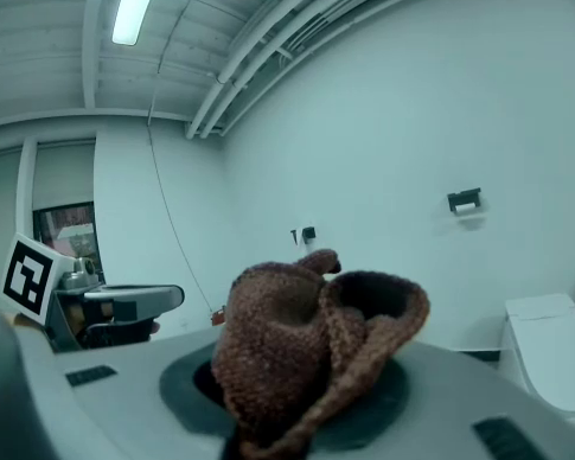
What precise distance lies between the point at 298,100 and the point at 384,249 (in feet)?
4.624

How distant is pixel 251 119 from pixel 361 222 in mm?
1633

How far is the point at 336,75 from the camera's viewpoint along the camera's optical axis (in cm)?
109.6

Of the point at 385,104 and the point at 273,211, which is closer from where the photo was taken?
the point at 385,104

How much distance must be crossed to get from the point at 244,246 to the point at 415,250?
72.33 inches

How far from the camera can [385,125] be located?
963 mm

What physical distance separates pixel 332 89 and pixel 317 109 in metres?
0.198

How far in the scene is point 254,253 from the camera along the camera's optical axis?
2.110 meters

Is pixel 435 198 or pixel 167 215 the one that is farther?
pixel 167 215

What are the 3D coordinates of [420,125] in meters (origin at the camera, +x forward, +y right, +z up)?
(0.826, 0.785, 0.619)

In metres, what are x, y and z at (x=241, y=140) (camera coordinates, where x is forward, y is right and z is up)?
(1.993, -0.556, 1.082)

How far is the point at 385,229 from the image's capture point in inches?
42.78

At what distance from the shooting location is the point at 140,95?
1340mm

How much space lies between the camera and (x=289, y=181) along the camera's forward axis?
1.581 meters

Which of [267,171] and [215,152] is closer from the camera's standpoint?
[267,171]

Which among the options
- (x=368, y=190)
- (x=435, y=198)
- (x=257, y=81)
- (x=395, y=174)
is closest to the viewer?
(x=435, y=198)

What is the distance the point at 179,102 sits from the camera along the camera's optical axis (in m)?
1.705

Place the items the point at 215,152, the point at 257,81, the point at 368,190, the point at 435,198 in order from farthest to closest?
the point at 215,152 → the point at 257,81 → the point at 368,190 → the point at 435,198

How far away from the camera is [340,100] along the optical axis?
112.4 cm

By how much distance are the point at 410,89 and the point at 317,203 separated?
1.038 meters

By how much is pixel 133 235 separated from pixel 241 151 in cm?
151.8

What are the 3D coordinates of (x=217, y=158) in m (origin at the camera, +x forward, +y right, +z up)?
(2.238, -0.946, 0.973)

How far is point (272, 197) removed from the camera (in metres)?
1.761
